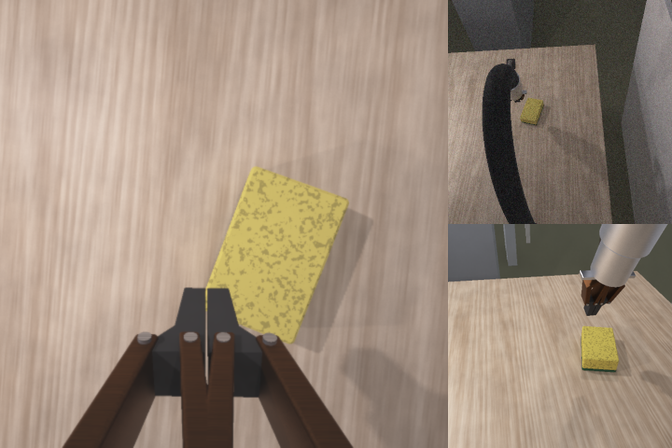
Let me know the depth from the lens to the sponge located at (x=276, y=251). 24.1cm.
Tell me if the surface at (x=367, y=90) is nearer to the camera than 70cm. Yes.
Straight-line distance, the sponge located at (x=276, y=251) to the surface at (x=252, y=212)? 3.2cm.
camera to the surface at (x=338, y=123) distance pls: 27.4cm.
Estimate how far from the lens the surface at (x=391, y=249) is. 27.5cm.
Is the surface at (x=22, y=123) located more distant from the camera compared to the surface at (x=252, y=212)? Yes.
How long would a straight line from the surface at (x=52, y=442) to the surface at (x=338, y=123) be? 35.5cm.
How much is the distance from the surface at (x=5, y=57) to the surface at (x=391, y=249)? 35.3cm.
